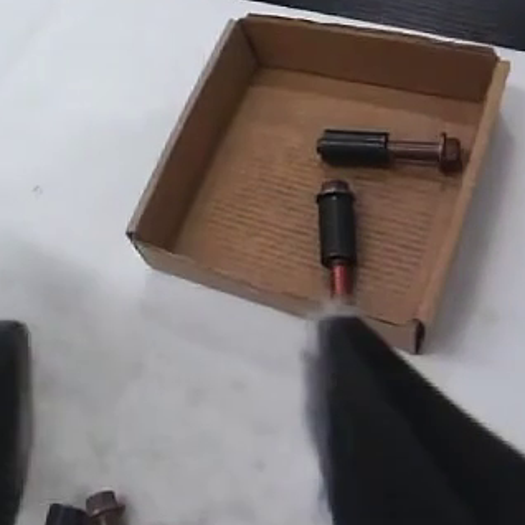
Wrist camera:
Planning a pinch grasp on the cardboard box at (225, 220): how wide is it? 6.2 in, roughly.
